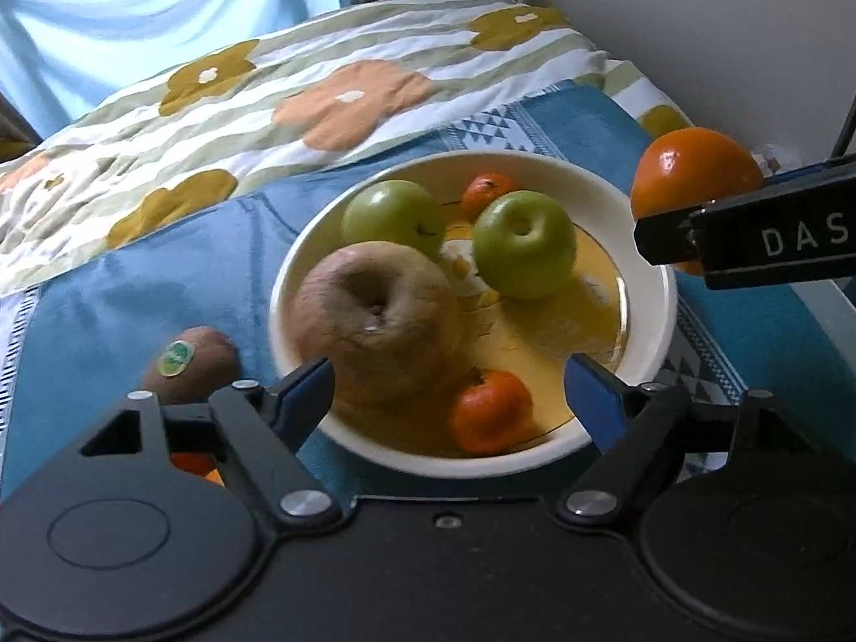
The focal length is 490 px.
The brown wrinkled apple at (376,307) measures 0.068 m across.
The segment joining the orange at (689,166) and the brown wrinkled apple at (376,307) has a length of 0.136 m.
